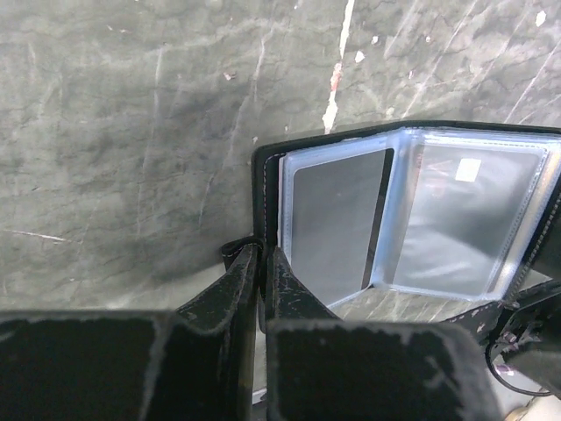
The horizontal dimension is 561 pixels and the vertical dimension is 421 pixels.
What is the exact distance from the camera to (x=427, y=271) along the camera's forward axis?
188 mm

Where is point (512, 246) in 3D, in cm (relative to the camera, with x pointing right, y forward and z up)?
(11.9, 17.3, -1.7)

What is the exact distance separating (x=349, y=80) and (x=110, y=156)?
0.306ft

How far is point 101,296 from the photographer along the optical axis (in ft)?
0.435

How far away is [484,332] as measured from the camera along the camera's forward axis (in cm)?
35.9

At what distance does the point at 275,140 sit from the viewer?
0.441 ft

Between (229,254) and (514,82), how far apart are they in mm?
177

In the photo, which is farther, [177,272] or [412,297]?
[412,297]

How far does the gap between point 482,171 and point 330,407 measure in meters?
0.159

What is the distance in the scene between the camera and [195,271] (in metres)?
0.147

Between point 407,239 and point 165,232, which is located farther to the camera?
point 407,239

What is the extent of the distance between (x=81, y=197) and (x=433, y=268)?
170 millimetres

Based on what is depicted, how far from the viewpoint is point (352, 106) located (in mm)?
143

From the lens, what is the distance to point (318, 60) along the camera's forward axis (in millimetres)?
126

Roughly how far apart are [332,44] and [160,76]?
0.063 metres

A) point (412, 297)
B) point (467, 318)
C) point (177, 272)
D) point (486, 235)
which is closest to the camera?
point (177, 272)

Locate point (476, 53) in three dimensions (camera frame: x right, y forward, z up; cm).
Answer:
(9.3, 16.1, 7.5)

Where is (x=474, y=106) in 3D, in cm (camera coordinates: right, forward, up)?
(10.2, 17.9, 5.6)

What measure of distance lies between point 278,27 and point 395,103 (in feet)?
0.219

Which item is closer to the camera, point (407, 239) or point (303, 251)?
point (303, 251)

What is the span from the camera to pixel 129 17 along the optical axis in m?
0.094

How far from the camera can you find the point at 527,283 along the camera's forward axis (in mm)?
365

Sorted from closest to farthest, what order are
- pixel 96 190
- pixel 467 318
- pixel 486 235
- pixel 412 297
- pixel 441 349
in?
pixel 441 349, pixel 96 190, pixel 486 235, pixel 412 297, pixel 467 318
